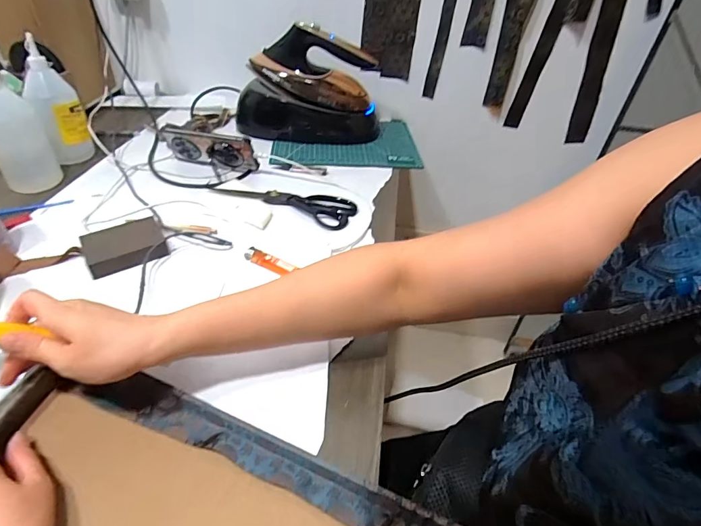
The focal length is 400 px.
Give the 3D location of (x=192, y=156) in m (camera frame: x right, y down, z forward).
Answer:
(-0.289, -0.195, 0.703)

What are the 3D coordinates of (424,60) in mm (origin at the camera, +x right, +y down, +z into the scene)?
(161, -449, 872)

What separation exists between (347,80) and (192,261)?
52.9 centimetres

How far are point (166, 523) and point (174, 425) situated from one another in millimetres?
77

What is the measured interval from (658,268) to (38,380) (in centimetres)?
47.7

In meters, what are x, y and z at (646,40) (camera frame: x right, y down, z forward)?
(0.578, -0.438, 0.796)

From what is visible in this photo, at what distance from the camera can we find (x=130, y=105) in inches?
35.24

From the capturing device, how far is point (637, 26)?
78.8cm

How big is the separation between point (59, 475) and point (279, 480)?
18.2 centimetres

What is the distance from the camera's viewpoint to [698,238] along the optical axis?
0.197m

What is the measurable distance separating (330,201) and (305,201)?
41mm

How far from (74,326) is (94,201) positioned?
15.04 inches

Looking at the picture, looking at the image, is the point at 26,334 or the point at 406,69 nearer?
the point at 26,334

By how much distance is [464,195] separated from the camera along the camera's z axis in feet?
3.466

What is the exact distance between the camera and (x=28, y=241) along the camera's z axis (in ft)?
1.743

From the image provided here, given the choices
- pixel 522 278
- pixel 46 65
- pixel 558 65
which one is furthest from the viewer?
pixel 558 65

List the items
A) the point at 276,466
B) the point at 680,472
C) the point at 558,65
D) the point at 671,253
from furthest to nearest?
the point at 558,65 > the point at 276,466 > the point at 671,253 > the point at 680,472

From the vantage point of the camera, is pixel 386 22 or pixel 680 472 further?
pixel 386 22

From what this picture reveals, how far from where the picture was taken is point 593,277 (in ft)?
0.835

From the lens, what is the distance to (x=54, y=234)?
545mm

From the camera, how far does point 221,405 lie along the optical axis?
0.384 meters

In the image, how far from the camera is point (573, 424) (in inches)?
9.24

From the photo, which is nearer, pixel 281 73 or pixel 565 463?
pixel 565 463
